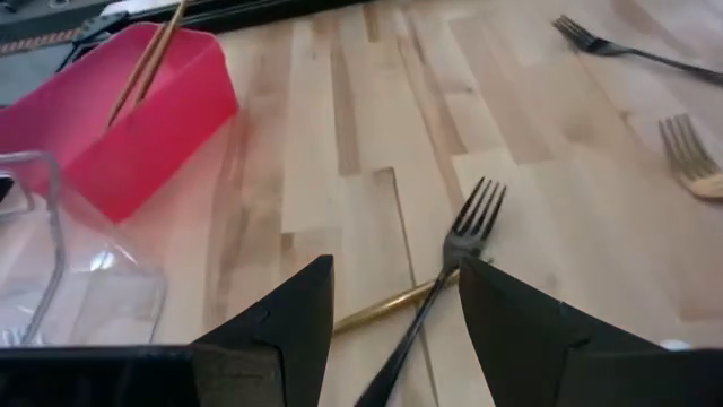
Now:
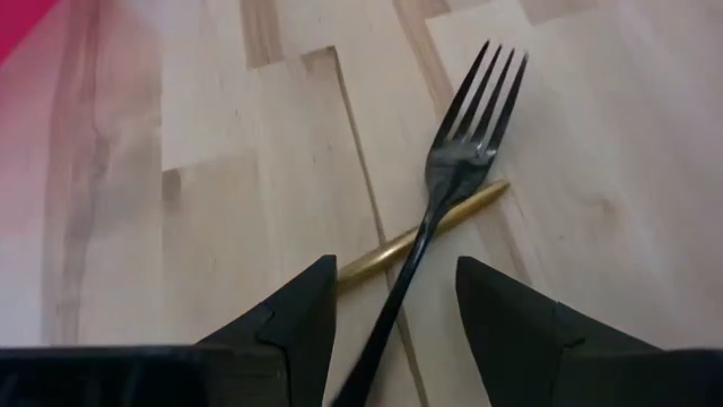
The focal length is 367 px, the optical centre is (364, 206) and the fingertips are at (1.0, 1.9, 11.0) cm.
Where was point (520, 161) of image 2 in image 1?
[502, 248]
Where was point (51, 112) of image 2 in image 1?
[214, 191]
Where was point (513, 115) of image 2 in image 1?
[497, 221]
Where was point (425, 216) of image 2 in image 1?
[440, 273]
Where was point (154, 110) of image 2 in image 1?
[278, 194]
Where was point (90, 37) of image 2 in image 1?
[241, 149]
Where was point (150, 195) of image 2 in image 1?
[273, 246]
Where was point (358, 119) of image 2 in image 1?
[405, 214]
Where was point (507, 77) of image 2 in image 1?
[494, 198]
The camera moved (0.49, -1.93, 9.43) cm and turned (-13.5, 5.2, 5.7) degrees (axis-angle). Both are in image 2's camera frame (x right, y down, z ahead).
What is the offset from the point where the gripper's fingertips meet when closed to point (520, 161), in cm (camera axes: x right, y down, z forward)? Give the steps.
In image 1: (502, 248)
Lens distortion: small
Without the rotation = (502, 248) rotated by (13.5, -5.2, -5.7) degrees = (465, 149)
Parallax in x = 465 - 520 = -55 px
Pixels from centre = 465 - 364 = 101 px
Depth = (focal length · move right - pixels from centre · move ahead) / parallax = (367 · 0.49 - 101 · 9.43) / (-55) = (179.83 - 952.43) / (-55) = -772.6 / (-55) = 14.0 cm
Right of the camera = (x - centre x) · depth / focal length = (520 - 364) · 14.0 / 367 = 6.0 cm
Down from the camera = (y - centre y) · depth / focal length = (161 - 206) · 14.0 / 367 = -1.7 cm
Offset = (right, down, depth) - fingertips = (6.0, -1.7, 14.0) - (1.0, 1.9, 11.0) = (5.0, -3.6, 3.0) cm
Between the fingers? no
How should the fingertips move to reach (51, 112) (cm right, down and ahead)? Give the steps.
In image 1: (214, 191)
Lens distortion: small
Without the rotation = (214, 191) rotated by (13.5, -5.2, -5.7) degrees = (162, 118)
Parallax in x = 162 - 51 = 111 px
Pixels from centre = 162 - 364 = -202 px
Depth = (focal length · move right - pixels from centre · move ahead) / parallax = (367 · 0.49 - (-202) · 9.43) / 111 = (179.83 - (-1904.86)) / 111 = 2084.69 / 111 = 18.8 cm
Right of the camera ≈ -16.3 cm
Down from the camera ≈ -4.9 cm
Offset = (right, down, depth) - fingertips = (-16.3, -4.9, 18.8) - (1.0, 1.9, 11.0) = (-17.3, -6.8, 7.8) cm
Between the fingers? no
